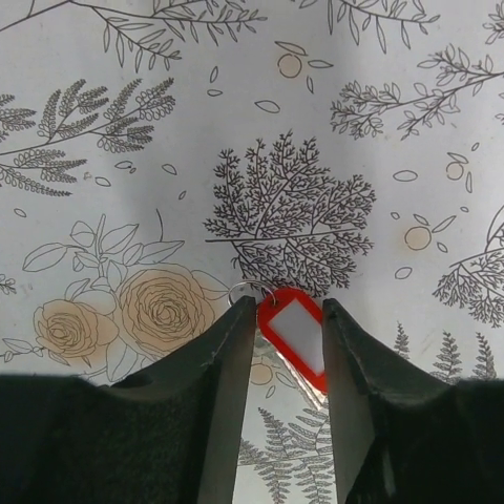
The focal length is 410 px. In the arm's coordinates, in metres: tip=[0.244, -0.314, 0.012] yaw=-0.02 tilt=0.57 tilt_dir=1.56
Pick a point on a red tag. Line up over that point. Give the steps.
Red tag: at (289, 315)
Going straight down, the gripper lands at: (283, 306)
Gap right in the image ≈ 0.002 m
Gap up in the image ≈ -0.004 m
Image right, in the arm's axes = (cos(yaw), sin(yaw)) = (cos(-0.02), sin(-0.02)) = (1.000, -0.020)
Image up, in the arm's axes = (-sin(yaw), cos(yaw)) = (0.020, 1.000)
Move = gap right * image right + gap up * image up = 0.002 * (1.000, -0.020) + (-0.004) * (0.020, 1.000) = (0.002, -0.004) m
Target = tip + move = (0.244, -0.314) + (0.002, -0.004) = (0.246, -0.318) m
Distance to move = sqrt(0.002^2 + (-0.004)^2) = 0.004 m
Lined up already (within 0.02 m)? 0.004 < 0.02, so yes
